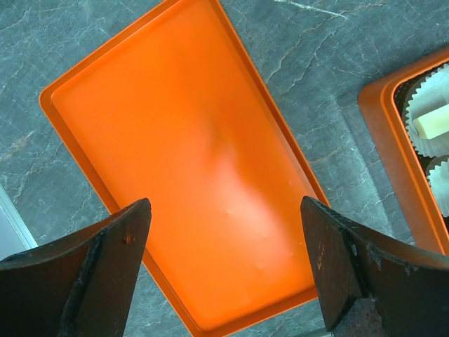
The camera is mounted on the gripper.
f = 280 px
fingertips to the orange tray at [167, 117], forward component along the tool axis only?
13.4 cm.
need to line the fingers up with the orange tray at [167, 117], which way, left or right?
Left.
